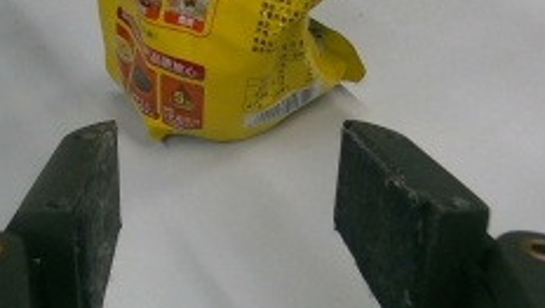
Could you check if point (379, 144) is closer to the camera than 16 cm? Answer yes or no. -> Yes.
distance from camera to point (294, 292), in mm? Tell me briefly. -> Point (294, 292) has a depth from the camera of 175 mm.
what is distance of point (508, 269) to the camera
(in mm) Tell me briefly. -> Along the camera's viewing axis, point (508, 269) is 70 mm out.
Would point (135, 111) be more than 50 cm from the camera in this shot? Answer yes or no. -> No.
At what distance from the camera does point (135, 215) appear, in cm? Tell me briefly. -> The range from the camera to point (135, 215) is 19.1 cm.
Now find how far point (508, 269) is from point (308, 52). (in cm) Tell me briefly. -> The real-world distance between point (308, 52) and point (508, 269) is approximately 12.9 cm.
